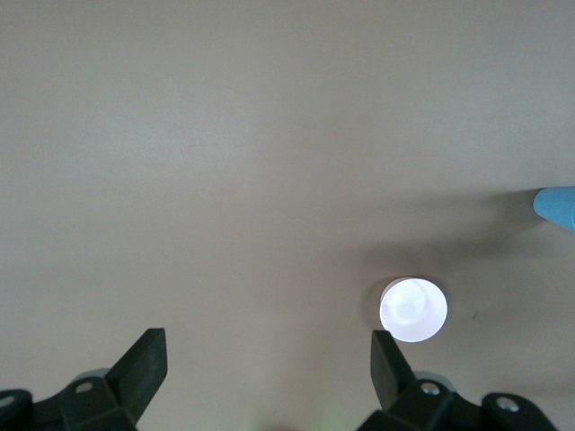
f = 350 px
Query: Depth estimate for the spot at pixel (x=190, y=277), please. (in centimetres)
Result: 65.5 cm
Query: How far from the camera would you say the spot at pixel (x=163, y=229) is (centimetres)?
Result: 64.1 cm
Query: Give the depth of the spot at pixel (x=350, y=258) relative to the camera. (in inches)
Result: 25.3 in
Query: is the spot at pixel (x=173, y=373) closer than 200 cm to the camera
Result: yes
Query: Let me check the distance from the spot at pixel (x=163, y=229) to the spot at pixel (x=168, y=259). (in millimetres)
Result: 57 mm
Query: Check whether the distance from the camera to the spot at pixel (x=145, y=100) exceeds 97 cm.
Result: no
